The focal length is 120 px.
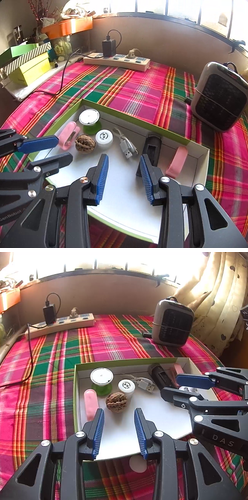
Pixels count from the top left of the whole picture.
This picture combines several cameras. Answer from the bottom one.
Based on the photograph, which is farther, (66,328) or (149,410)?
(66,328)

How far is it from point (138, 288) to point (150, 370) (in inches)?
18.45

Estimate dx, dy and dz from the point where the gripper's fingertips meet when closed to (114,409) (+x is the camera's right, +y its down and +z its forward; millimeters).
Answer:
(-6, 4, 26)

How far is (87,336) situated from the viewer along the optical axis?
12.32 inches

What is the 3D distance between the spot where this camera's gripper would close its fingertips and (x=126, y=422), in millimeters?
43

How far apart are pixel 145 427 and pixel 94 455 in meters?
0.043

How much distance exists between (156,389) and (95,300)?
0.483 meters

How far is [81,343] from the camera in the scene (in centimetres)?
28.2

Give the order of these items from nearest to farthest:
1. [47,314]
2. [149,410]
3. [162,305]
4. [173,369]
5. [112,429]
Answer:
[112,429], [149,410], [173,369], [162,305], [47,314]

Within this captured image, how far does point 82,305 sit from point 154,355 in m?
0.417

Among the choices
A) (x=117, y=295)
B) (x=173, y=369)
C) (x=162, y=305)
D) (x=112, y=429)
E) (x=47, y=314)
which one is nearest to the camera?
(x=112, y=429)

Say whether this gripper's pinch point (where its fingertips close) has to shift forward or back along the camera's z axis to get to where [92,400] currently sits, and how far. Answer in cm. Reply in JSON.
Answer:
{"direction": "forward", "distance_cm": 2.2}

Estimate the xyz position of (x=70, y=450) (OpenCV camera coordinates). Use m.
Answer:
(-0.033, 0.046, 0.057)

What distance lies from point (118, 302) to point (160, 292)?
23.1cm

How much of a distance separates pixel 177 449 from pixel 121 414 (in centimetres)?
11.5

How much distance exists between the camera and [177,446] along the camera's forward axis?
0.065 meters

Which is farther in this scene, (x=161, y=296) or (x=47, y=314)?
(x=161, y=296)

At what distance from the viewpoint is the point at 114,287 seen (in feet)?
1.402

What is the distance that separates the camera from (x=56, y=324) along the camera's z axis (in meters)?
0.316

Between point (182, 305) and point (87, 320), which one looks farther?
point (87, 320)

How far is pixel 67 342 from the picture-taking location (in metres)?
0.286

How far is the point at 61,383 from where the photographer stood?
0.193m

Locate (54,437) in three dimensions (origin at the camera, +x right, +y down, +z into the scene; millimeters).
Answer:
(-98, 87, 129)

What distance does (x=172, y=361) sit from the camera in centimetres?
23.3

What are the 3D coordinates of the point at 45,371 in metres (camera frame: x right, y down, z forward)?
(-0.163, -0.011, 0.207)

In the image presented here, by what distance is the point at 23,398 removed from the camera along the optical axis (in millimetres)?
158

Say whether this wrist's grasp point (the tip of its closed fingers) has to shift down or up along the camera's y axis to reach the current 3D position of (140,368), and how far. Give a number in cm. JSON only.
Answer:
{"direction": "up", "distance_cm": 5.5}
